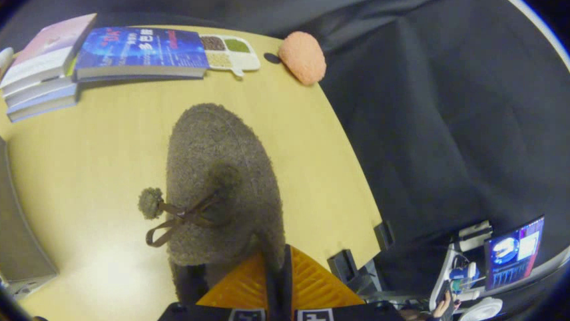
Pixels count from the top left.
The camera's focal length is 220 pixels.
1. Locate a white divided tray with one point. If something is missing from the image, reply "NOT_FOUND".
232,53
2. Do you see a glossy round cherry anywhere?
no
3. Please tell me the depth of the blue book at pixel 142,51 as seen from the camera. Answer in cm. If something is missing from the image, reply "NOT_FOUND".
29.9 cm
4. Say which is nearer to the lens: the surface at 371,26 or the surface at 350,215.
the surface at 350,215
